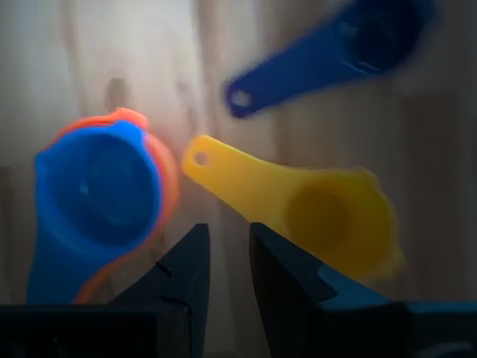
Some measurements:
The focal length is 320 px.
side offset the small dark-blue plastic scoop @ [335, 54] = 3 in right
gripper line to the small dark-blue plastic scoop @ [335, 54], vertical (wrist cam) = 2 in up
